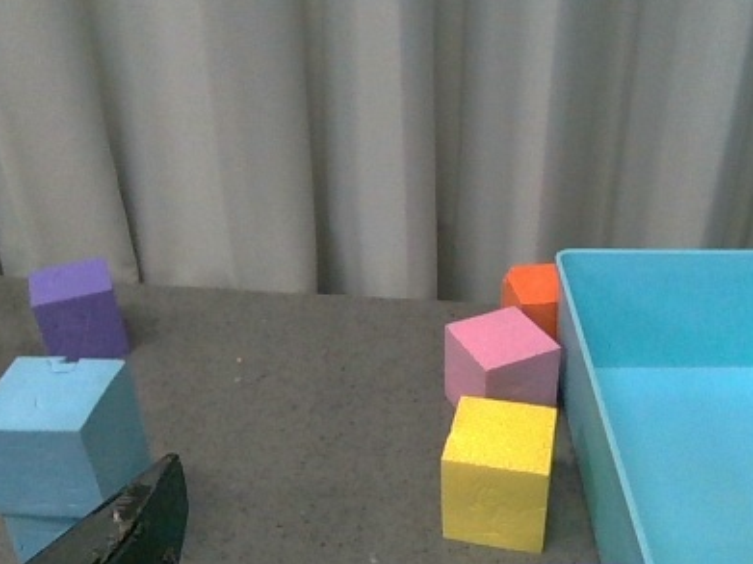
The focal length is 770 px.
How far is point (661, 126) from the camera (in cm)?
64.7
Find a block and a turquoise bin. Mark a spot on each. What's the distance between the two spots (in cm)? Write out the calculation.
Block: pixel (501, 439), depth ~ 43.5 cm
Turquoise bin: pixel (723, 370), depth ~ 60.0 cm
Offset in the image plane ~ 19.2 cm
Depth offset = 60.0 - 43.5 = 16.5 cm
Distance = sqrt(offset in the image plane**2 + depth offset**2) = sqrt(19.2**2 + 16.5**2) = 25.3 cm
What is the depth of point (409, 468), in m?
0.508
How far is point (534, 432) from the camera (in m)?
0.441
